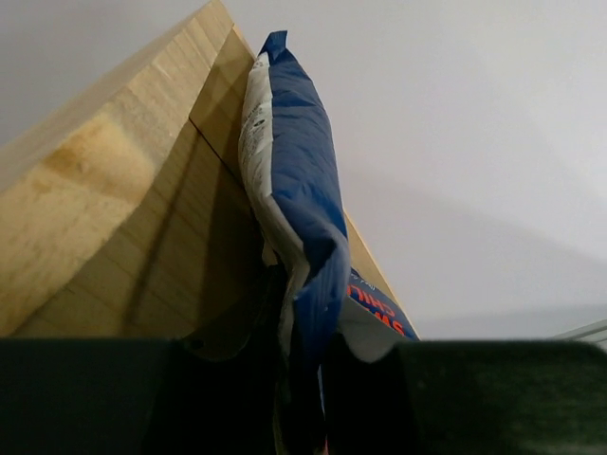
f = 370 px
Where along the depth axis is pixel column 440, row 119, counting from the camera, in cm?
It's 41.6 centimeters away.
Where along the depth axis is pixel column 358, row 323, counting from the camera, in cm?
It's 8.9 centimeters away.
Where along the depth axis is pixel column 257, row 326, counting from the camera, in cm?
It's 8.7 centimeters away.
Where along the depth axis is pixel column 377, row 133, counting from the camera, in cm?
It's 41.8 centimeters away.
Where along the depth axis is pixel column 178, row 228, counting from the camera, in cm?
It's 16.2 centimeters away.
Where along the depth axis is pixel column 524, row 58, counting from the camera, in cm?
It's 38.7 centimeters away.
